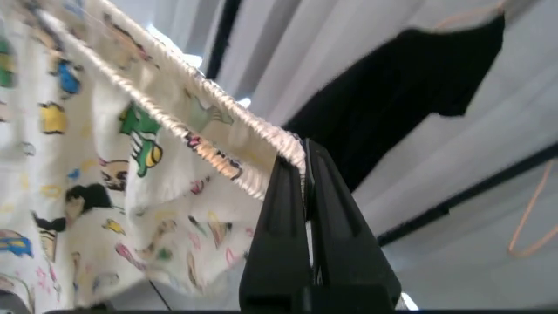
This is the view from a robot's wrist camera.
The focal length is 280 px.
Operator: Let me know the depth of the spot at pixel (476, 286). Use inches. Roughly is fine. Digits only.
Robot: 38
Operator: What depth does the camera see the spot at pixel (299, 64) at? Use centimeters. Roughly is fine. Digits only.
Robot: 111
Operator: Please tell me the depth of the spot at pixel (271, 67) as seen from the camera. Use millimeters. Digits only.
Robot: 1245
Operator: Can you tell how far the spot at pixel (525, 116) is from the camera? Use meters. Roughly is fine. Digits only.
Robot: 0.71
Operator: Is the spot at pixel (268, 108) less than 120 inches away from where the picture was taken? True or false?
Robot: true
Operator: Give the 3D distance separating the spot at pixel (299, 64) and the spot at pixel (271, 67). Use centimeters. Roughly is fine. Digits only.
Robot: 18
